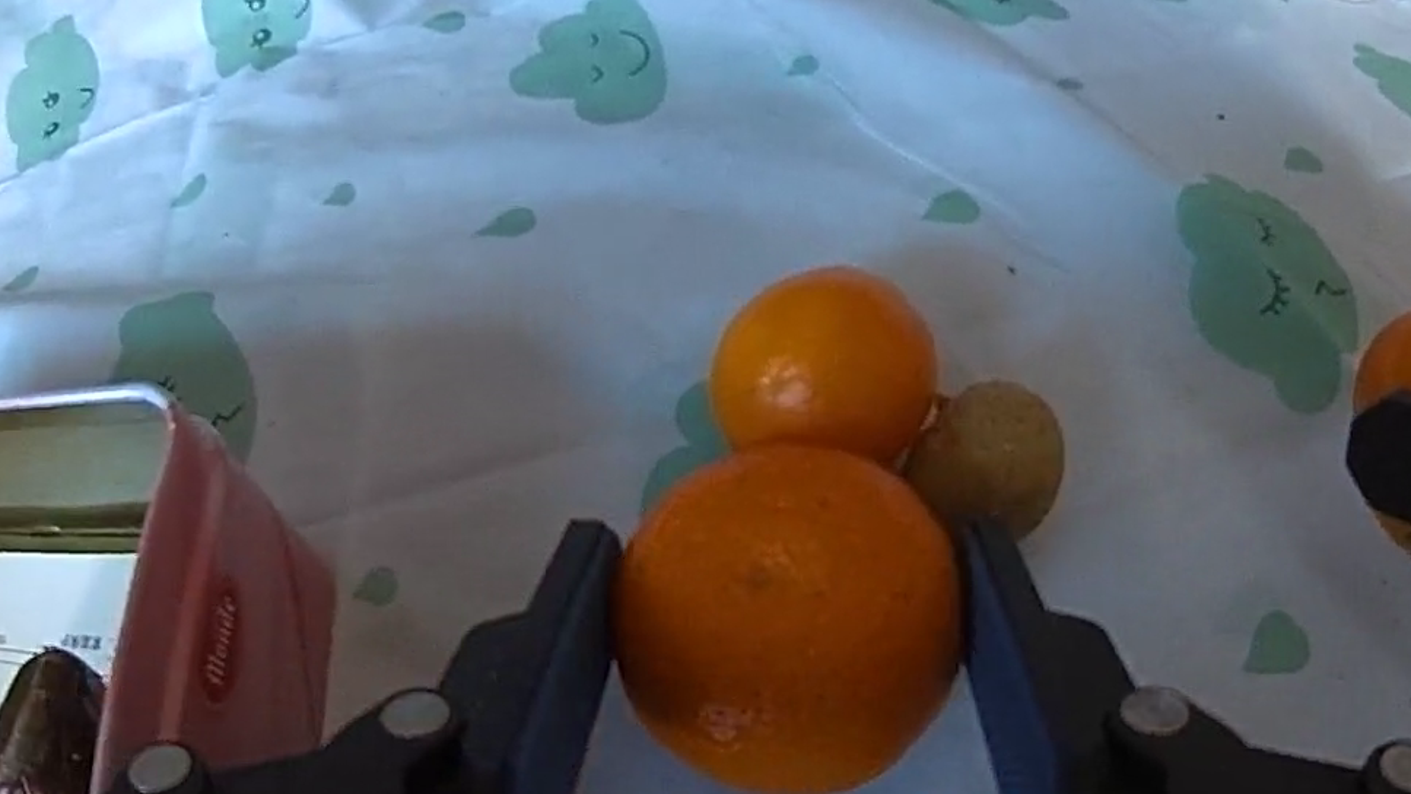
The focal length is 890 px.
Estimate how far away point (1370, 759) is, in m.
0.065
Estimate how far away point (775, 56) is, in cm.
24.1
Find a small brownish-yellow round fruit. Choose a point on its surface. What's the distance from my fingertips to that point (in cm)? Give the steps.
Where the fingertips would meet: at (785, 551), depth ≈ 13.1 cm
Small brownish-yellow round fruit: at (991, 456), depth ≈ 13.0 cm
Forward = object depth - fingertip depth = 13.0 - 13.1 = -0.1 cm
Right of the fingertips ≈ 3.1 cm
Down from the fingertips ≈ -1.4 cm
Total distance = √(forward² + right² + down²) = √((-0.1)² + 3.1² + (-1.4)²) = 3.4 cm
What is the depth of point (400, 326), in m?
0.176
